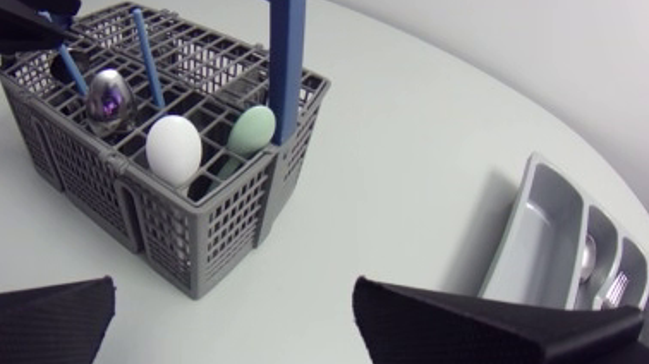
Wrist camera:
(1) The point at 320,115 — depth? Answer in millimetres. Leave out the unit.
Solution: 437
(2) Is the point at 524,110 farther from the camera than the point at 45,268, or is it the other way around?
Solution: point at 524,110
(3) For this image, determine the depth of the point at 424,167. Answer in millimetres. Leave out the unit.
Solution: 423
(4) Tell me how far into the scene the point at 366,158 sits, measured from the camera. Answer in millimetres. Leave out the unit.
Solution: 409
